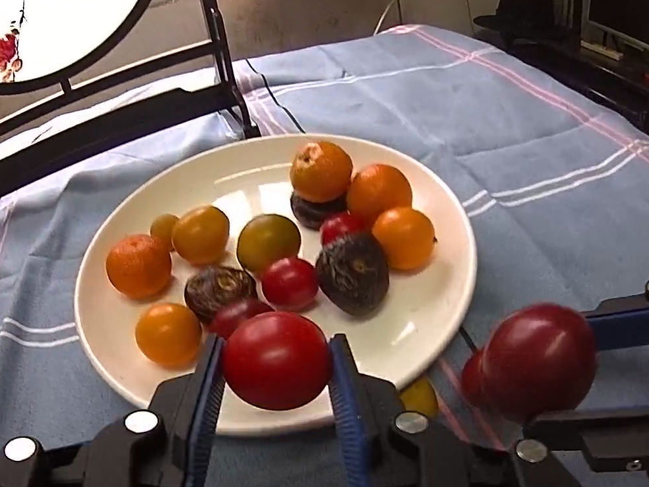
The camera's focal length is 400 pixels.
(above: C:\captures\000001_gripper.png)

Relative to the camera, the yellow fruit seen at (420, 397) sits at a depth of 0.167 metres.
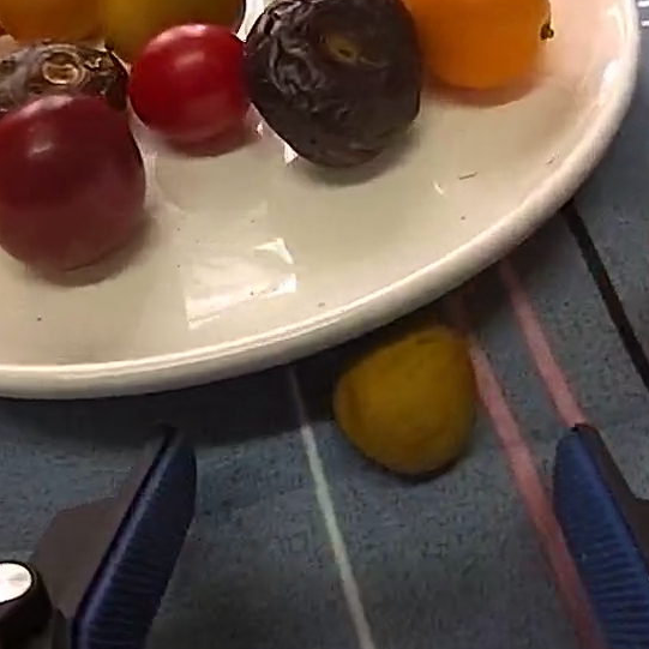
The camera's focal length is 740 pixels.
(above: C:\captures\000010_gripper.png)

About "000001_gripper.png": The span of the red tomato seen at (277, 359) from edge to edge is 0.029 metres.
